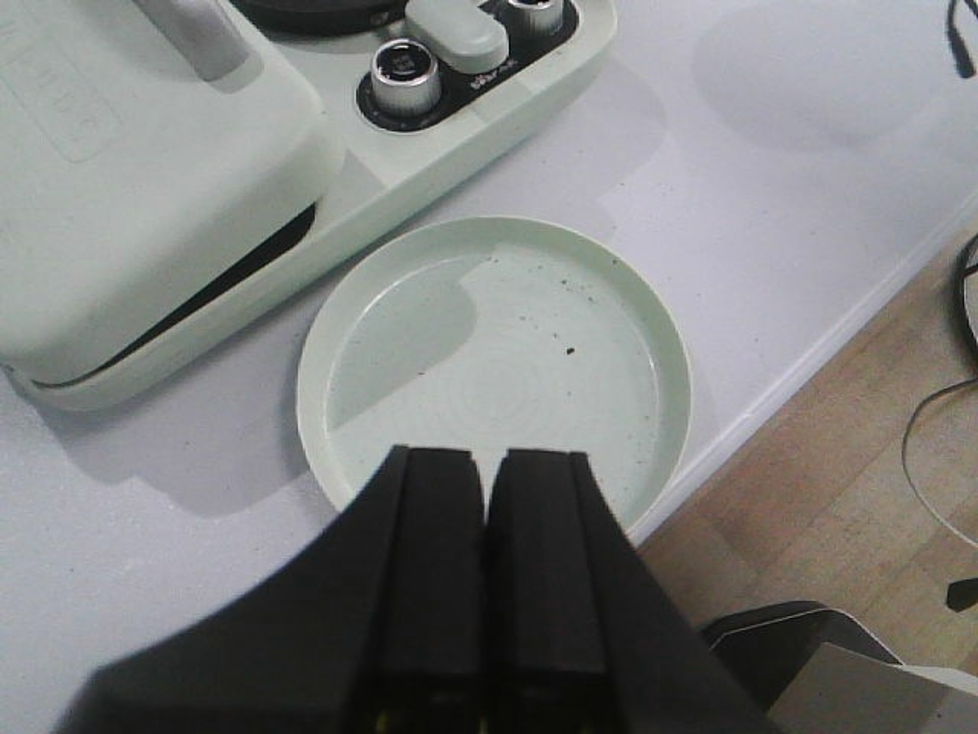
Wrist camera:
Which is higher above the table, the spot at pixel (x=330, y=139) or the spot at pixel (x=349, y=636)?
spot at pixel (x=349, y=636)
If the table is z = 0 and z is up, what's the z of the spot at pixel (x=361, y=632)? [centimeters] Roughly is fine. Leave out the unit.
27
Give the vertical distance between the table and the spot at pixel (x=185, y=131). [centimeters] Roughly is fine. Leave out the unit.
11
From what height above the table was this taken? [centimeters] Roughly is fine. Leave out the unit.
34
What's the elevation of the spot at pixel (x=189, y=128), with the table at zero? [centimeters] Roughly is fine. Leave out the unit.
11
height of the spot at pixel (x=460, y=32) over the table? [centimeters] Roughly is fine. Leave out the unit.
10
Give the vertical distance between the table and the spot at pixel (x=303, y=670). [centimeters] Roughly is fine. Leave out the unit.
27
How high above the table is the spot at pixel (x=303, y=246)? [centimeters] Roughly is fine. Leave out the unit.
6
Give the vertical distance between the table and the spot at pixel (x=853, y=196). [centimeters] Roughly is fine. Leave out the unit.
0
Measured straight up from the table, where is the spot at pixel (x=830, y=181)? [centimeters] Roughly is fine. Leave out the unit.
0
